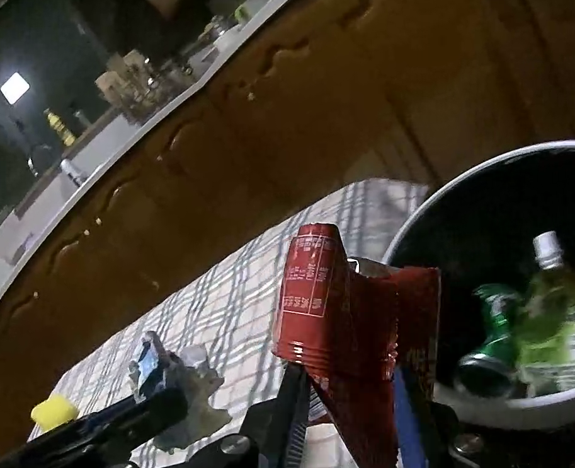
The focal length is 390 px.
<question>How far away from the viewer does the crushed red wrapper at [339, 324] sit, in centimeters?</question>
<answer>Roughly 12.8 cm</answer>
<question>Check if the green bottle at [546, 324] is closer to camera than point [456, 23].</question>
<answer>Yes</answer>
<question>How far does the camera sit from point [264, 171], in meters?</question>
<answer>Roughly 1.661 m</answer>
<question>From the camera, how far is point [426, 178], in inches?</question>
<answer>Roughly 34.3 in</answer>
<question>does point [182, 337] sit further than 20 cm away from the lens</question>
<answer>Yes</answer>
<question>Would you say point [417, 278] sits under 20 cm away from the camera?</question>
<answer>Yes</answer>
